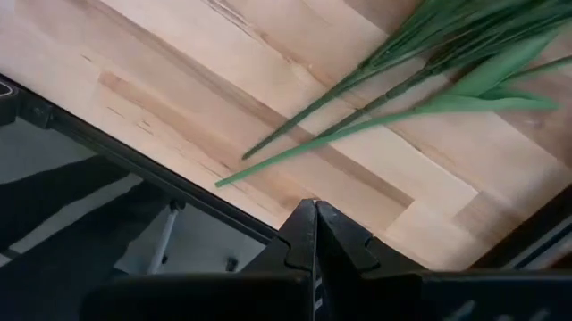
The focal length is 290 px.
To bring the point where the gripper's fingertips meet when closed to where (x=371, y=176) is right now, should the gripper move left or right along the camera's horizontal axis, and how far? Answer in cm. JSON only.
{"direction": "right", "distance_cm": 5.4}

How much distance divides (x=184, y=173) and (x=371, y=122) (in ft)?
0.527

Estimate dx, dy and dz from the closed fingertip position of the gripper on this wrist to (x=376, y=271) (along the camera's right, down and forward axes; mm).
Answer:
(6, 4, -52)

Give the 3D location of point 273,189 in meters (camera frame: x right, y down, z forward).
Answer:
(-0.016, 0.025, 0.248)

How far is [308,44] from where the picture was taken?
198 millimetres

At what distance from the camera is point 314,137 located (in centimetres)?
22.6

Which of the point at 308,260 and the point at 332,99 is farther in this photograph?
the point at 332,99

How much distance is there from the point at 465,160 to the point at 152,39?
25.0 centimetres

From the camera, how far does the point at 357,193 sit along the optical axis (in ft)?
0.796

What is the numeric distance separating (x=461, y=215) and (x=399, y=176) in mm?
66

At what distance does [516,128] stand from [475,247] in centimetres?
11.0

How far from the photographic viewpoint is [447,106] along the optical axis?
8.03 inches

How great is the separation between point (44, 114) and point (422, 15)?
293 millimetres

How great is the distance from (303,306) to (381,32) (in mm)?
194

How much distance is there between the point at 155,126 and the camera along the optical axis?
0.234m

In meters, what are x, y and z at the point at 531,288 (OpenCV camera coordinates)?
(0.030, 0.016, 0.036)

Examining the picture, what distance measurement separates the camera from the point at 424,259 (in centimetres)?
26.5

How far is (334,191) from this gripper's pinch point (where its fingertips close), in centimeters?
13.7

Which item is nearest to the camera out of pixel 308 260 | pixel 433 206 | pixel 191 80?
pixel 308 260

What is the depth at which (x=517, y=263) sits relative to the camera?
235mm

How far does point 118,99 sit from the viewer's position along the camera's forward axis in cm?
22.7

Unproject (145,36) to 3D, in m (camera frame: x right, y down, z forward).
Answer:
(-0.105, -0.089, 0.206)

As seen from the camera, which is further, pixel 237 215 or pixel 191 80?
pixel 237 215

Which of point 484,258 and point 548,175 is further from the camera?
point 484,258

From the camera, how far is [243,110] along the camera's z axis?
22.2 centimetres

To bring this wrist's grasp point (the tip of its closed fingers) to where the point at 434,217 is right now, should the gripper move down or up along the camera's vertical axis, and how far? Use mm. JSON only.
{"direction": "down", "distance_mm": 30}

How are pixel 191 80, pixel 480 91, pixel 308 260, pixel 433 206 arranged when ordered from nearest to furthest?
pixel 308 260 → pixel 480 91 → pixel 191 80 → pixel 433 206
